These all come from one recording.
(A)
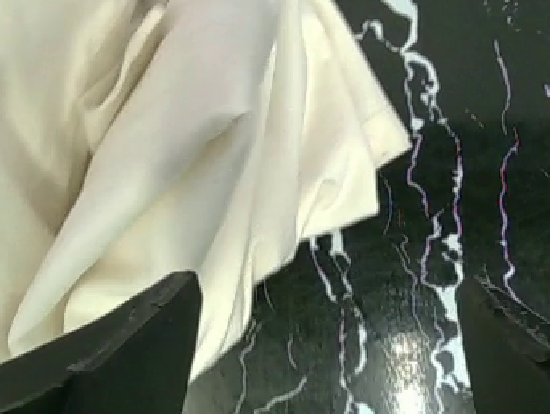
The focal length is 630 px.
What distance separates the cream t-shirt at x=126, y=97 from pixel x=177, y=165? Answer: 3.8 centimeters
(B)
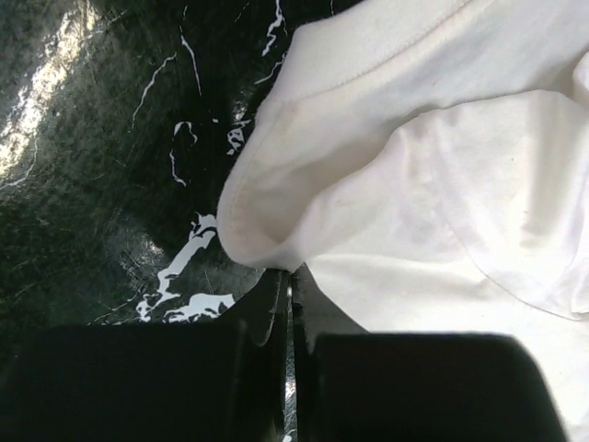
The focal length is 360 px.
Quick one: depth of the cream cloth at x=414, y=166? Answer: 15.0 centimeters
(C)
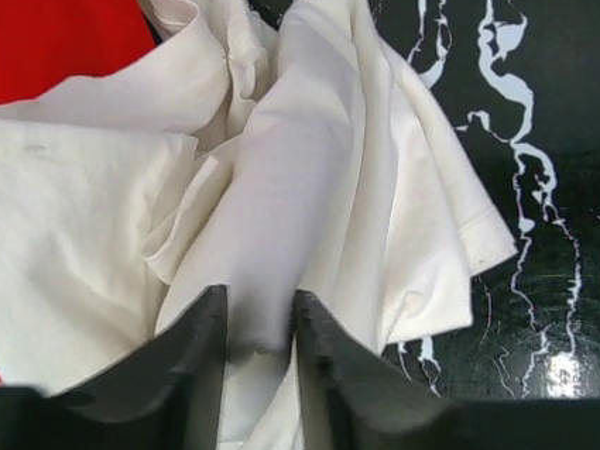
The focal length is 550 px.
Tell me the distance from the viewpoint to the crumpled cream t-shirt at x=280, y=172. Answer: 18.1 centimeters
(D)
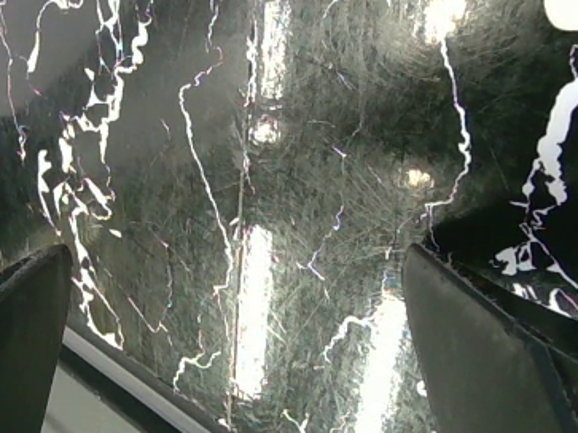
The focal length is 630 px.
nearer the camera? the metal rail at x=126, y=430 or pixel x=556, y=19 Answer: Pixel x=556, y=19
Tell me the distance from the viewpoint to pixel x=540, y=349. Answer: 8.8 centimeters
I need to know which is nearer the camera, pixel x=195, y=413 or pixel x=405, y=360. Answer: Pixel x=405, y=360
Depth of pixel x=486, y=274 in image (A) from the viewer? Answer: 33.9 centimeters
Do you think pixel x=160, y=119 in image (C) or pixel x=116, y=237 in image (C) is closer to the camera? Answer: Pixel x=116, y=237 in image (C)
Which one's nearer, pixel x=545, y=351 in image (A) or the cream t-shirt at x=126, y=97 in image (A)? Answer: Pixel x=545, y=351 in image (A)
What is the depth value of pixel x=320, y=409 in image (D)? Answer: 20.3 centimeters
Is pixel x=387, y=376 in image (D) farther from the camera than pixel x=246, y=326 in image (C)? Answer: Yes
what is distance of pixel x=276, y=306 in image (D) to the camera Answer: 19.5 centimeters
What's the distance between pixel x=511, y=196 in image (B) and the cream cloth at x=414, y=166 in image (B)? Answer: 6.1 centimeters
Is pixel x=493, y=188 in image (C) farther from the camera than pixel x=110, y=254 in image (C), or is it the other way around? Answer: Pixel x=493, y=188 in image (C)
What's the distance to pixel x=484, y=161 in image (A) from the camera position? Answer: 34.5 centimeters
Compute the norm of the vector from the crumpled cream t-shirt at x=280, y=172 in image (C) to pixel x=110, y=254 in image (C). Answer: 7.1 centimeters
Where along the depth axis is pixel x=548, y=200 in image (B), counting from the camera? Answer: 18.0 centimeters
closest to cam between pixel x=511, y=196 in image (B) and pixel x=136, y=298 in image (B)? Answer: Pixel x=136, y=298 in image (B)
